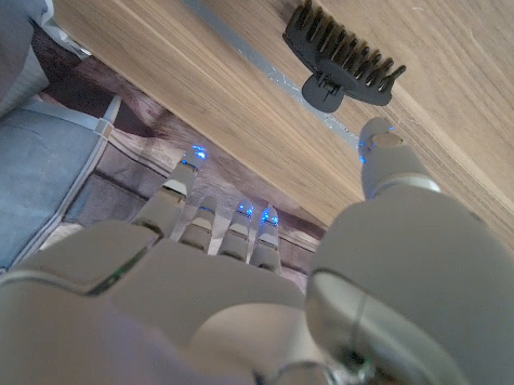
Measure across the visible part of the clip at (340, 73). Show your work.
Real span ≈ 10.8 cm
Edges: (284, 33), (384, 105)
Span in the image = √((384 − 284)² + (105 − 33)²) = 123 px
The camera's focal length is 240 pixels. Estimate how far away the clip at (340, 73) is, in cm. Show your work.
Distance from the camera = focal length × real span ÷ span in the image = 240 × 10.8 ÷ 123 = 21.1 cm
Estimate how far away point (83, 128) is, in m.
0.41
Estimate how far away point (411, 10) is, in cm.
18.2
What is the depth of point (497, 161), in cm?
25.0
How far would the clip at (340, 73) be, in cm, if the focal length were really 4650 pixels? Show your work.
Distance from the camera = focal length × real span ÷ span in the image = 4650 × 10.8 ÷ 123 = 408.3 cm
